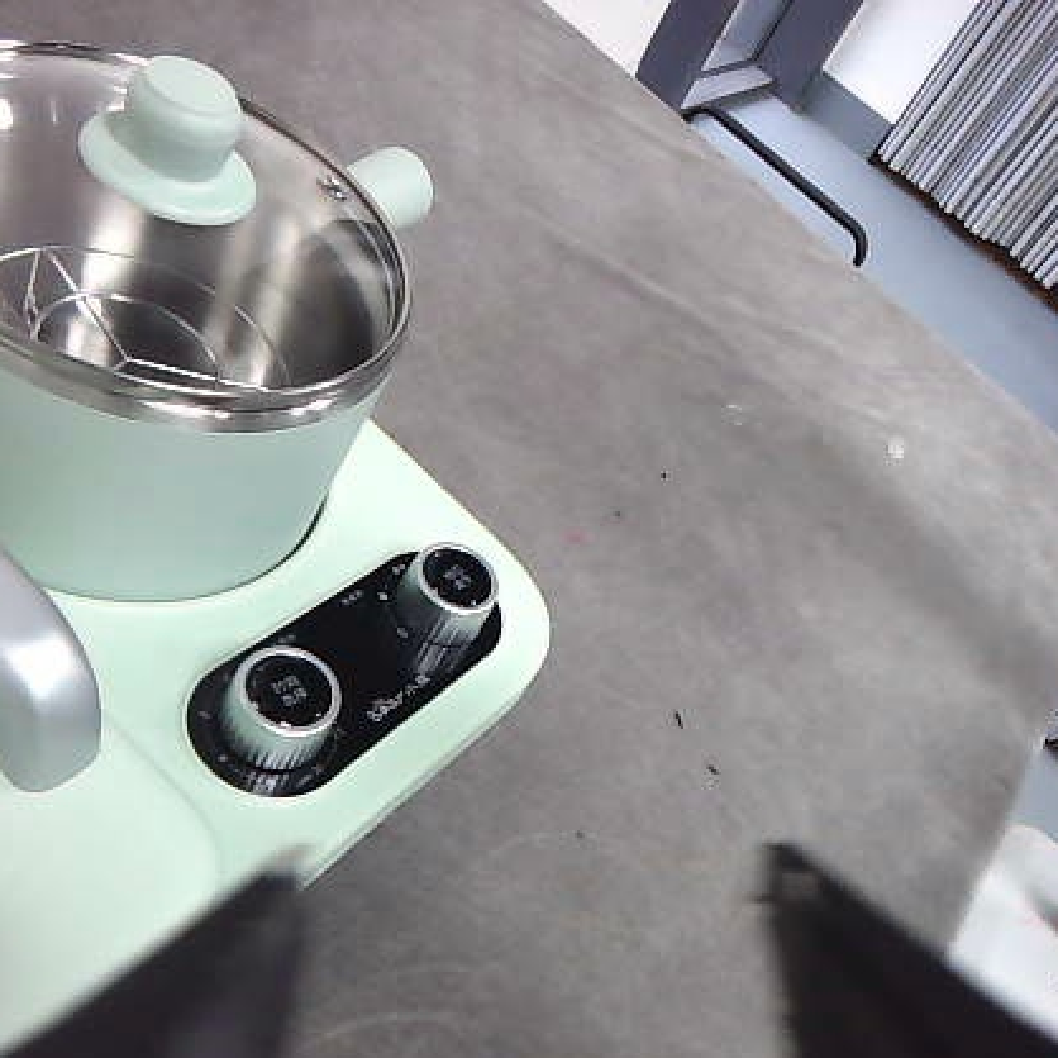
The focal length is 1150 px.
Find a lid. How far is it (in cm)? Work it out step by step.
Location: (110, 226)
Endpoints: (104, 406), (162, 57)
Apparent size = sqrt((162 - 104)**2 + (406 - 57)**2) = 354 px
Physical size ~ 9.9 cm
Depth = focal length * physical size / apparent size = 1150 * 9.9 / 354 = 32.2 cm
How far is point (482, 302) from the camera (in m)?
0.650
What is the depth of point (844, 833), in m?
0.520
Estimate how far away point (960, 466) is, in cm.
77.6
